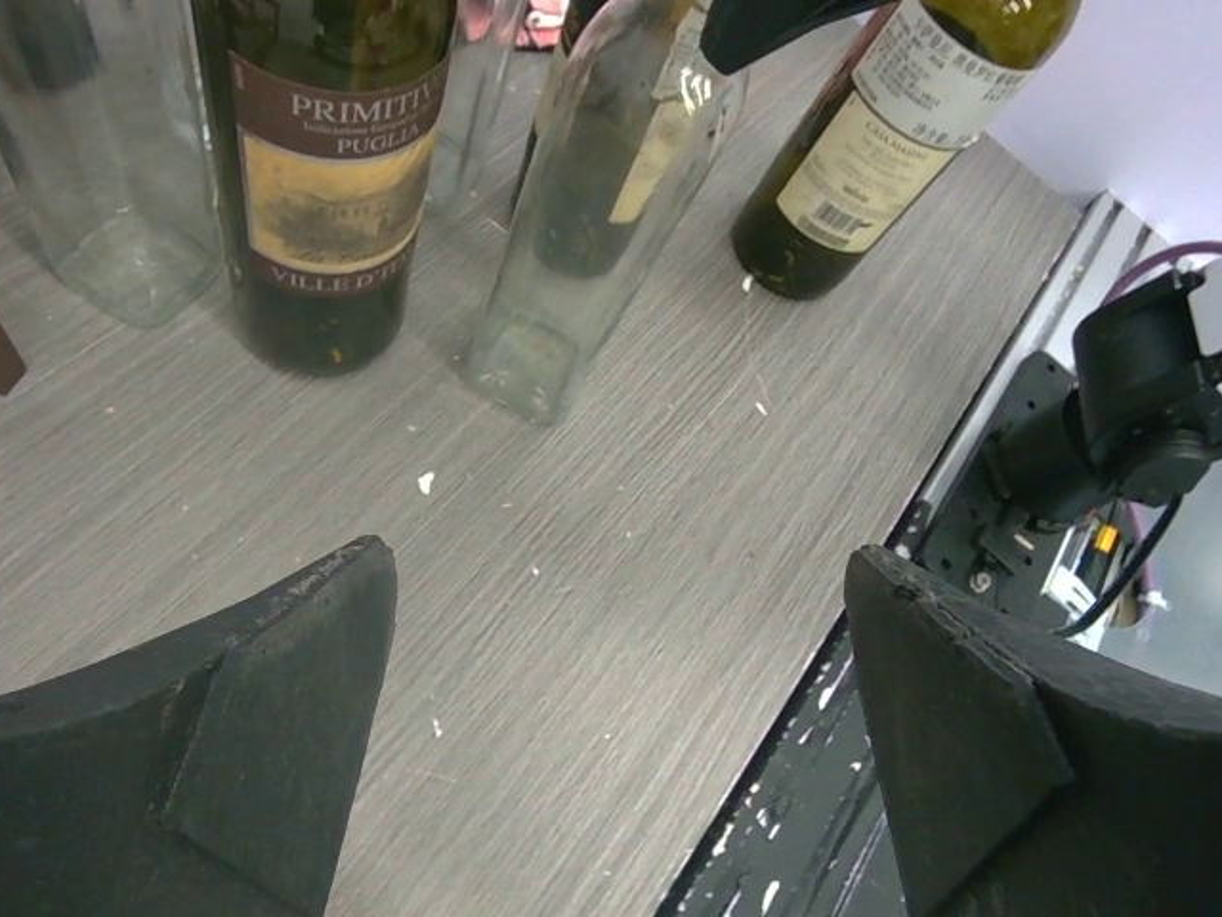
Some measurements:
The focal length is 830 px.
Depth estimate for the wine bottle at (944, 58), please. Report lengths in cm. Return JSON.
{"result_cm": 34.2}
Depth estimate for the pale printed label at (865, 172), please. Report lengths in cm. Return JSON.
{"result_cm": 39.9}
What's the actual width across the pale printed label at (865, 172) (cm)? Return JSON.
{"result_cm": 5.4}
